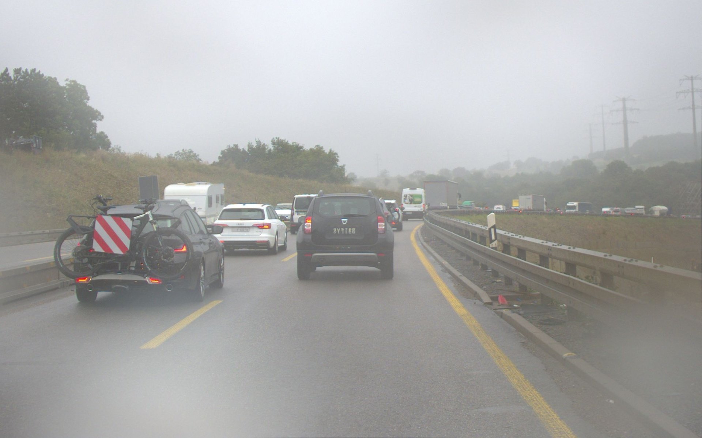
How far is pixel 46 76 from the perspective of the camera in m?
16.2

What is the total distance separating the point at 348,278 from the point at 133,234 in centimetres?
667

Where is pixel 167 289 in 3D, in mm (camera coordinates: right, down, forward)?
(-2381, 977, 16460)

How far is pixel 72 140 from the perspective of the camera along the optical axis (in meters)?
16.3

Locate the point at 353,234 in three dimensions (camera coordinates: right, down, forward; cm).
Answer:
(8, 35, 2224)

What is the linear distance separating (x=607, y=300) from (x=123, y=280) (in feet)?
24.7

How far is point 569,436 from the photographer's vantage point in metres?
8.10

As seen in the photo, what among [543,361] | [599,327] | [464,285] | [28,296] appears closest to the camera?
[543,361]

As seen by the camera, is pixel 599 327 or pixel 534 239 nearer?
pixel 599 327

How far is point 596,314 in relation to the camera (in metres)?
11.5

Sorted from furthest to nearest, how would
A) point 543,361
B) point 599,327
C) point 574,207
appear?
point 574,207, point 599,327, point 543,361

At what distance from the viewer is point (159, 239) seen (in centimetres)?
1653

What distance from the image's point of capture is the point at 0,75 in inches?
632

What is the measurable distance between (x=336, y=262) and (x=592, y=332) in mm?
9659

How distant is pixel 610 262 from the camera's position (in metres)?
12.3

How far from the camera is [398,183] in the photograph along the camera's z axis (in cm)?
2234

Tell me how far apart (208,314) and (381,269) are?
6851mm

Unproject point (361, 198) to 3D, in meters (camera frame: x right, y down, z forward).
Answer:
(0.23, -0.30, 22.46)

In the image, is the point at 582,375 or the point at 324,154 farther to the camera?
the point at 324,154

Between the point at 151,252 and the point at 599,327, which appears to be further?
the point at 151,252

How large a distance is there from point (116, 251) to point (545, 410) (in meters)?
8.60

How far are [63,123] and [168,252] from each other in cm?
215

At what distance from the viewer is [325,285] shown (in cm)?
2216
